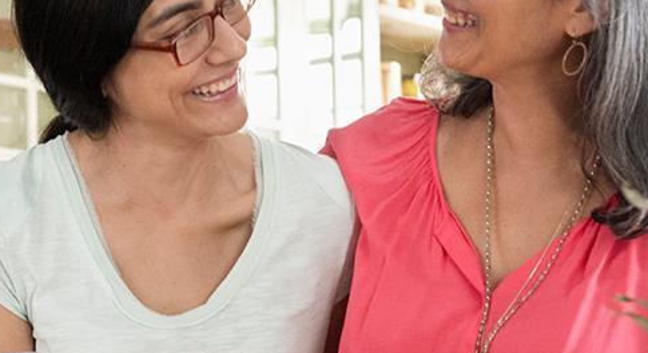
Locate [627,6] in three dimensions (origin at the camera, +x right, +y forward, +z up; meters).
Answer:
(0.33, 1.77, 0.19)

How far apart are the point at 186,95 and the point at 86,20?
0.14 meters

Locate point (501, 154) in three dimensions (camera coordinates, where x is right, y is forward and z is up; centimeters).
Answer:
(21, 192, 3)

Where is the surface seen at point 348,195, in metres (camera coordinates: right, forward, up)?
(0.03, 1.90, -0.02)

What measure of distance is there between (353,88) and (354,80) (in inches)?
1.1

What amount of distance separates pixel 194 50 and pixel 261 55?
3016 millimetres

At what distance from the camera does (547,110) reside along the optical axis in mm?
1877

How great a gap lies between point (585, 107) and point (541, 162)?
0.34ft

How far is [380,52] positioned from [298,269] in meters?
4.29

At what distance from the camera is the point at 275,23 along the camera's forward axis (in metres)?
4.77

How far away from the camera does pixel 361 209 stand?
188 cm

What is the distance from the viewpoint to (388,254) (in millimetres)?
1834

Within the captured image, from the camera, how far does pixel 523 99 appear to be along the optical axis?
1.88 metres

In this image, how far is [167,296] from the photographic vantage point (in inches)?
68.5

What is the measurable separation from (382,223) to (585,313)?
0.87 feet

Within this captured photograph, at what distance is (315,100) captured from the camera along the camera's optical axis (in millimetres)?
5016

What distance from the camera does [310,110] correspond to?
497cm

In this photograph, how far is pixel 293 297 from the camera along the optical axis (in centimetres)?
176
